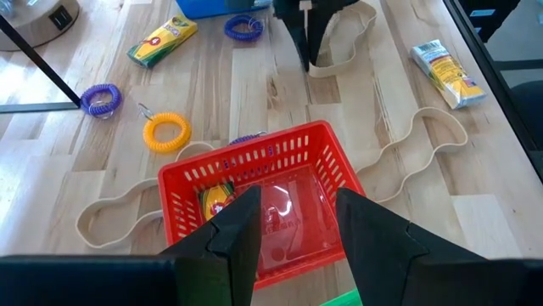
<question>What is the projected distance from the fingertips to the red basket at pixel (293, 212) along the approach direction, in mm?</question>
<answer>132 mm.</answer>
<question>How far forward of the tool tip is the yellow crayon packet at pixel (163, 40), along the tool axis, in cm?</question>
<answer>29.7 cm.</answer>
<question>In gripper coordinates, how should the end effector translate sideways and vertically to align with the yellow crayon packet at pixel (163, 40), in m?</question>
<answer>Left: 0.158 m; up: 0.075 m.</answer>
